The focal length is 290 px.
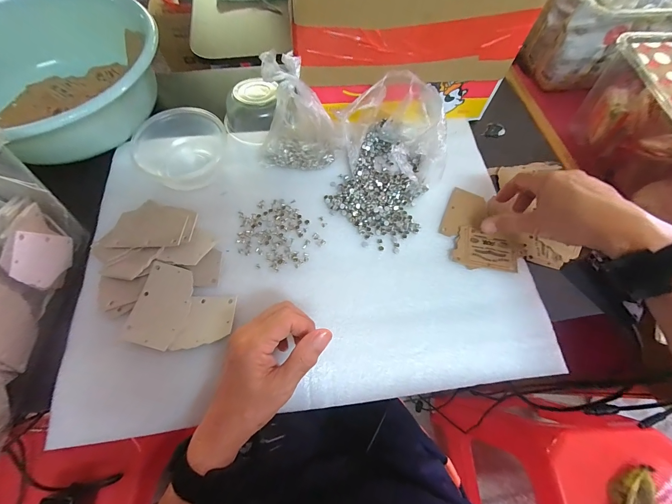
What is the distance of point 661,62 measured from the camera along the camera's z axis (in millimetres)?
383

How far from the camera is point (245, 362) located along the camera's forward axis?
23.9 centimetres

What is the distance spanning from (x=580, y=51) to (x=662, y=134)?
21.8 centimetres

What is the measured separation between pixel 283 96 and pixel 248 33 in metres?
0.545

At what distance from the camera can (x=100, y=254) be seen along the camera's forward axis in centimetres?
33.3

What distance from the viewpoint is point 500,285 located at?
1.134ft

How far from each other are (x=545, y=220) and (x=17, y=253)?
19.84 inches

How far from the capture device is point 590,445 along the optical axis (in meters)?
0.523

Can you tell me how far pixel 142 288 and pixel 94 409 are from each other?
0.391 feet

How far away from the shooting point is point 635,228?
236mm

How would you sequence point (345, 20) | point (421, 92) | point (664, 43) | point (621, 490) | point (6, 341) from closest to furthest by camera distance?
point (6, 341), point (345, 20), point (421, 92), point (664, 43), point (621, 490)

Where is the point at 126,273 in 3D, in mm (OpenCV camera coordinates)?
(-229, 24, 319)

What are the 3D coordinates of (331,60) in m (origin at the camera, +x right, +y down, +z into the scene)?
(-0.005, -0.236, 0.362)

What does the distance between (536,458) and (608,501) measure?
4.06 inches

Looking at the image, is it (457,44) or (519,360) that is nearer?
(519,360)

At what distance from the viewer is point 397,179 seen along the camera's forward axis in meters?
0.398

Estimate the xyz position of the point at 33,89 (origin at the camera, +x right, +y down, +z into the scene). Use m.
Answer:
(-0.466, -0.249, 0.451)

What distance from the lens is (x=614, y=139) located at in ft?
1.437

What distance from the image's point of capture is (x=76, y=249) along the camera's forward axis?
352 mm

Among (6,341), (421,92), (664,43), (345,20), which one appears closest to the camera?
(6,341)

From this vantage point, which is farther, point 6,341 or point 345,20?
point 345,20

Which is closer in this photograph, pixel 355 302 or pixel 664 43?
pixel 355 302

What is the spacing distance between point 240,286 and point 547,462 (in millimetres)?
627
